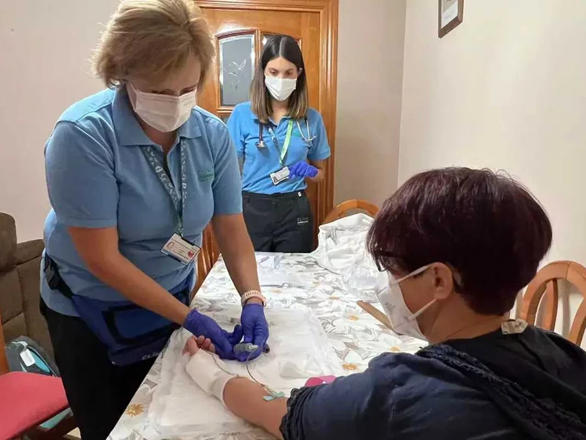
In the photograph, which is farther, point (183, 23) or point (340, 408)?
point (183, 23)

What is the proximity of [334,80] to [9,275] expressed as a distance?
1948 mm

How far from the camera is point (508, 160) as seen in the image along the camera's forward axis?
4.97 feet

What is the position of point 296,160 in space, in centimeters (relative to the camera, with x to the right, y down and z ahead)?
(2, -29, 254)

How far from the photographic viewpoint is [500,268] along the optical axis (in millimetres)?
675

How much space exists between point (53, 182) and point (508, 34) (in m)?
1.32

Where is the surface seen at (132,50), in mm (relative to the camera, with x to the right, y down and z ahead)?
(-315, -334, 1007)

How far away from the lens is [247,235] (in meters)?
1.39

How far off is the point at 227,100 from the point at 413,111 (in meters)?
1.08

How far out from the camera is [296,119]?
2.54 meters

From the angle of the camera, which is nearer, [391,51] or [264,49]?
[264,49]

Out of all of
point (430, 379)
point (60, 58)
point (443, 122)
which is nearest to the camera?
point (430, 379)

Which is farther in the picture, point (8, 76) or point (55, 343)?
point (8, 76)

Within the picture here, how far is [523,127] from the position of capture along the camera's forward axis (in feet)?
4.67

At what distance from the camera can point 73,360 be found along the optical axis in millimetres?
1122

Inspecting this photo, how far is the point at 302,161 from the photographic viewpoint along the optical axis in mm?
2552

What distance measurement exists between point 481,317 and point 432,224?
0.53ft

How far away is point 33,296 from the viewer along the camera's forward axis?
2.32 m

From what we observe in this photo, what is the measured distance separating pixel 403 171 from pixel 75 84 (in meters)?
1.94

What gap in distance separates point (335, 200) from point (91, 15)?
1.74 metres

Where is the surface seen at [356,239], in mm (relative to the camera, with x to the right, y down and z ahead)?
(238, 72, 1915)

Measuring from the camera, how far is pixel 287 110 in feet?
8.33

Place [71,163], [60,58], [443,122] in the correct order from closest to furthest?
[71,163]
[443,122]
[60,58]
